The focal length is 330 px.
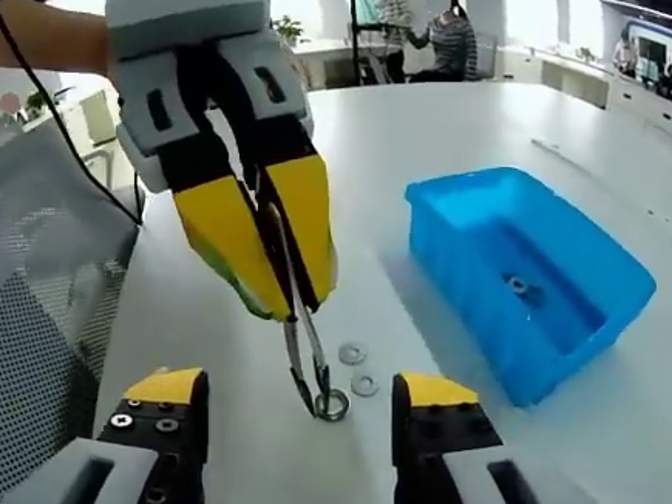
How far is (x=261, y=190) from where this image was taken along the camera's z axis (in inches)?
4.19

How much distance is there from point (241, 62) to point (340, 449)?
18.4 centimetres

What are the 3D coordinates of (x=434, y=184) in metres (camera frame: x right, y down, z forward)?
(0.074, -0.049, 0.232)

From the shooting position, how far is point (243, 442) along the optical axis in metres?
0.140

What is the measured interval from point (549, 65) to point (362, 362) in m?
3.265

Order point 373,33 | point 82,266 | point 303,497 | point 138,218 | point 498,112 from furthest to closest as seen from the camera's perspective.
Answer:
point 373,33, point 498,112, point 138,218, point 82,266, point 303,497

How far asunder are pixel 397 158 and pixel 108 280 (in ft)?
1.157

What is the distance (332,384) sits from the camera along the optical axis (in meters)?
0.169

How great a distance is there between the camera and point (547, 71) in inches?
85.92

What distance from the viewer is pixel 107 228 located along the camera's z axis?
0.265 m

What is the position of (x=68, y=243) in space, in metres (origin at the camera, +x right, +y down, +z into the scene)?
(-0.232, -0.003, 0.216)

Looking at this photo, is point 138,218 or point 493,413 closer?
point 493,413

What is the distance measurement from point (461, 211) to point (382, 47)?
7.110 feet

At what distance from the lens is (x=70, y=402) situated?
0.148 m

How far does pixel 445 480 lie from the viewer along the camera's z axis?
0.181 ft

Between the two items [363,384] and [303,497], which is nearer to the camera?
[303,497]

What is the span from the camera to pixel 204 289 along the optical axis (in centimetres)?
22.8

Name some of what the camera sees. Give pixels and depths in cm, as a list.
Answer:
- washer [331,404]: 15.9 cm
